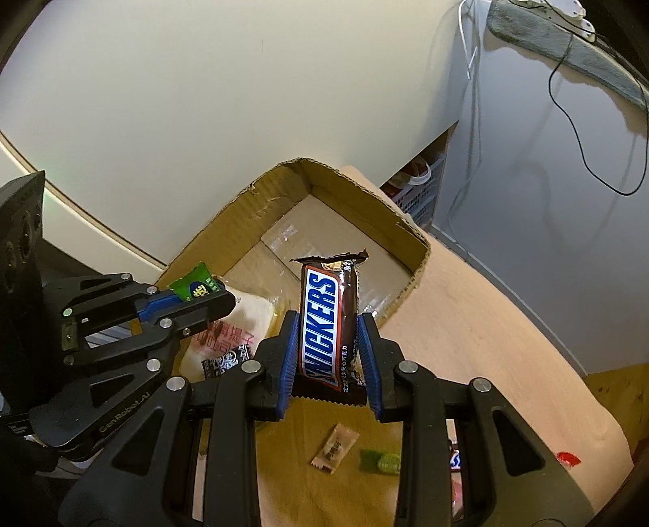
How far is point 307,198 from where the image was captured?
10.72 inches

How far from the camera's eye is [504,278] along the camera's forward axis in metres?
0.70

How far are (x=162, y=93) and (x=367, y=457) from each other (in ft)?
1.09

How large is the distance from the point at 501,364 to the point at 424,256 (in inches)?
4.86

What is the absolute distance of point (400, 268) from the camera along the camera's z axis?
217 millimetres

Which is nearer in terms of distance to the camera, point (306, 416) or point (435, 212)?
point (306, 416)

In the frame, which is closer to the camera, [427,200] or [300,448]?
[300,448]

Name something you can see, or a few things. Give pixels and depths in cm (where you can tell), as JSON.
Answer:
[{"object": "beige sachet", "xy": [335, 446], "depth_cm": 16.4}, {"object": "pink-and-white packet", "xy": [239, 320], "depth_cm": 18.9}, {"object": "red wrapper", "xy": [568, 458]}, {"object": "green candy", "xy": [383, 462], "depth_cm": 14.8}, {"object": "tan tablecloth", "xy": [487, 345], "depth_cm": 17.1}]

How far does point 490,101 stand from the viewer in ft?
1.16

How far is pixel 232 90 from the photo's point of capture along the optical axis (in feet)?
0.54

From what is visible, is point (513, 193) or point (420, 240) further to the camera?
point (513, 193)

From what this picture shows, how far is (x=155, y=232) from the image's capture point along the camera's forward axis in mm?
200

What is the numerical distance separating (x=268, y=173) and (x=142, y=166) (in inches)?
4.80

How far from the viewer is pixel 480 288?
19.3cm

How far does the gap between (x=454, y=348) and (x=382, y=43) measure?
0.34 metres

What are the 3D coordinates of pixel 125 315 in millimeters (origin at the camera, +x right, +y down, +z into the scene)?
(-123, 38, 114)

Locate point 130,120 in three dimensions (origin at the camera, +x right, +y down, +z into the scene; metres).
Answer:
(-0.145, -0.100, 0.122)

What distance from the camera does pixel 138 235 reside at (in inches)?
7.32
